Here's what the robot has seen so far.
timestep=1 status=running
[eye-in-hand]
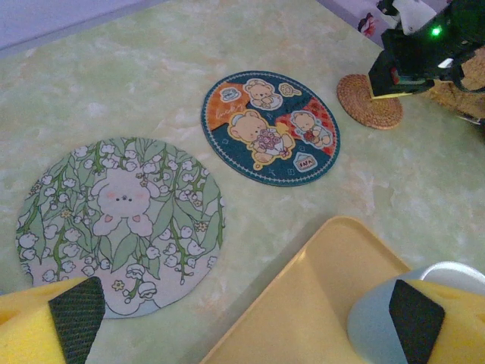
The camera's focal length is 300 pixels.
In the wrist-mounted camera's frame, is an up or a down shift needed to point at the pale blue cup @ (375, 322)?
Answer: down
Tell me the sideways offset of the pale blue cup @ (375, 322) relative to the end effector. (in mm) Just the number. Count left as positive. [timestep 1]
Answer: -99
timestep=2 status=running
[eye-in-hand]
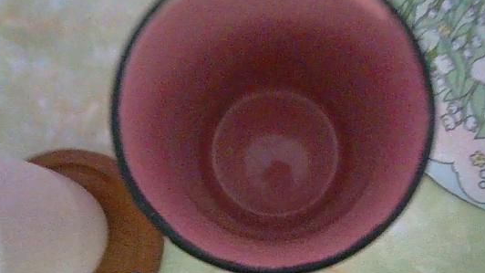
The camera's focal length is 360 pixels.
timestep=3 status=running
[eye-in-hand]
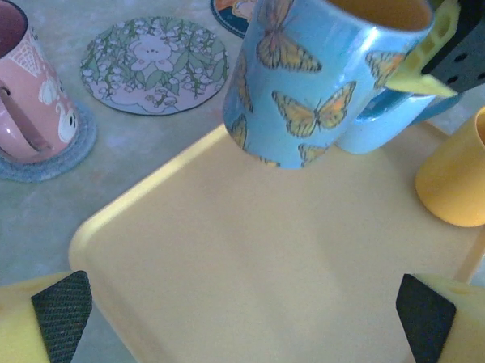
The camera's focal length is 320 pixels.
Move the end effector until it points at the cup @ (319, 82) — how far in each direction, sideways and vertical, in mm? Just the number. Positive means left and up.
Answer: [-37, 34]
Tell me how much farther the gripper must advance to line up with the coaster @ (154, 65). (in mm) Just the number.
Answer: 335
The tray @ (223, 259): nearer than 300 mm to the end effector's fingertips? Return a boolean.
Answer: True
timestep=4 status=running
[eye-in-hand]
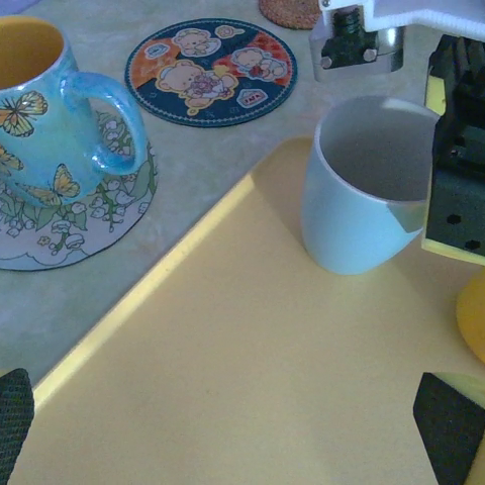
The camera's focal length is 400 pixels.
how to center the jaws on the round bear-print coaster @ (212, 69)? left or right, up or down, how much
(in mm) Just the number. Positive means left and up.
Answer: [14, 28]
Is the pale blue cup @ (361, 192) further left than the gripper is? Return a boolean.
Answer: False
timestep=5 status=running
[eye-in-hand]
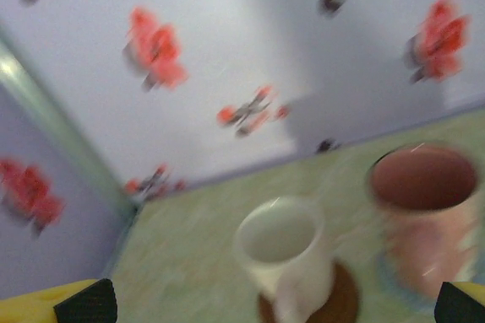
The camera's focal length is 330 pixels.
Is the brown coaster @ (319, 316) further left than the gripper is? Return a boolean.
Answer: False
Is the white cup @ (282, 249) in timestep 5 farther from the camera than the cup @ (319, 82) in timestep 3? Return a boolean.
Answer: True
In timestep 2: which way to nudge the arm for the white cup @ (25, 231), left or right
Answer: left
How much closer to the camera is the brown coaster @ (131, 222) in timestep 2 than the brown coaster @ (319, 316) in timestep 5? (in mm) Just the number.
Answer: 123
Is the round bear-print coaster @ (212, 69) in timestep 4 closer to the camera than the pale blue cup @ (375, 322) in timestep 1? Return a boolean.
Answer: False
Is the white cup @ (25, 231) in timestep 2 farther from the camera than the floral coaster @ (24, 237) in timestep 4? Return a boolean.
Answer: False
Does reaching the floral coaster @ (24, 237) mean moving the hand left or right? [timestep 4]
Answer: left
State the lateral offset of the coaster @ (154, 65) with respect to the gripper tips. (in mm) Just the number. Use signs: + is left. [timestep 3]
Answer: 113
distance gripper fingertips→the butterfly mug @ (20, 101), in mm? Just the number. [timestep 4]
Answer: 216
